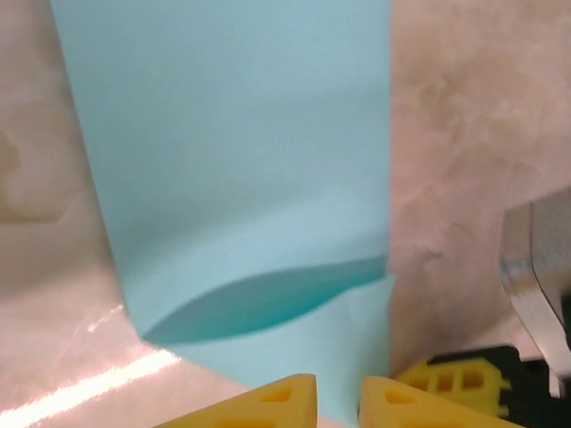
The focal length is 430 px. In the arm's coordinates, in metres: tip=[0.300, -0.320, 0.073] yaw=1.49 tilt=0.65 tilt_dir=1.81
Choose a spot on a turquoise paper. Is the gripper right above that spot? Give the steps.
Turquoise paper: at (232, 90)
Spot straight below the gripper: (231, 302)
Offset right in the picture ≈ 0.004 m
Offset up in the picture ≈ 0.067 m
Picture right, in the arm's axes = (cos(yaw), sin(yaw)) = (cos(1.49), sin(1.49)) = (0.081, 0.997)
Picture up, in the arm's axes = (-sin(yaw), cos(yaw)) = (-0.997, 0.081)
Move = offset right × picture right + offset up × picture up = 0.004 × (0.081, 0.997) + 0.067 × (-0.997, 0.081) = (-0.066, 0.009) m
Target = tip + move = (0.300, -0.320) + (-0.066, 0.009) = (0.234, -0.311) m
Distance to move = √((-0.066)² + 0.009²) = 0.067 m
Lined up (within 0.02 m)? 0.067 ≥ 0.02, so no
